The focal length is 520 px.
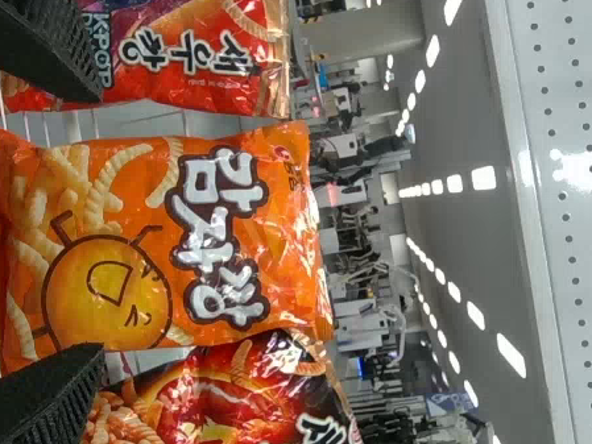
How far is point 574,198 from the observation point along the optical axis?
0.378 m

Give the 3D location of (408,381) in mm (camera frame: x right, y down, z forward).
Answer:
(1320, 1886, 6099)

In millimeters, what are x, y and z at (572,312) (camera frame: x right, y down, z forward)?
(208, 69, 384)

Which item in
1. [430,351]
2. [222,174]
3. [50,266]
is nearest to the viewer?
[50,266]

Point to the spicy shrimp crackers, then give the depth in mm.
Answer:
(223, 435), 357 mm

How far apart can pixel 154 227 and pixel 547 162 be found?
0.284 meters

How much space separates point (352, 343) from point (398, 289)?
0.884 m

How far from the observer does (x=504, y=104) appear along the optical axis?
0.379m

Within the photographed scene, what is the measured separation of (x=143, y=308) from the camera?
329 mm

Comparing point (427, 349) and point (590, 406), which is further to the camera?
point (427, 349)

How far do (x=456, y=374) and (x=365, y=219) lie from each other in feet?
7.002

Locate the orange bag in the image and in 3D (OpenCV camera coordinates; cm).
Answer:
(161, 244), at (-8.6, 1.4, 33.6)

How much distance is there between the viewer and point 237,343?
1.260 feet

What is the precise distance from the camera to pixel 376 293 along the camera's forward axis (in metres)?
6.368

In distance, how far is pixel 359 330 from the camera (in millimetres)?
6214

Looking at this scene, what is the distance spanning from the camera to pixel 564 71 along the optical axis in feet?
1.226

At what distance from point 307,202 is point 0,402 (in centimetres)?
29.0

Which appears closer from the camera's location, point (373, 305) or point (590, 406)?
point (590, 406)

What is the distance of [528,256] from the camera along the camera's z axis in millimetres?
386
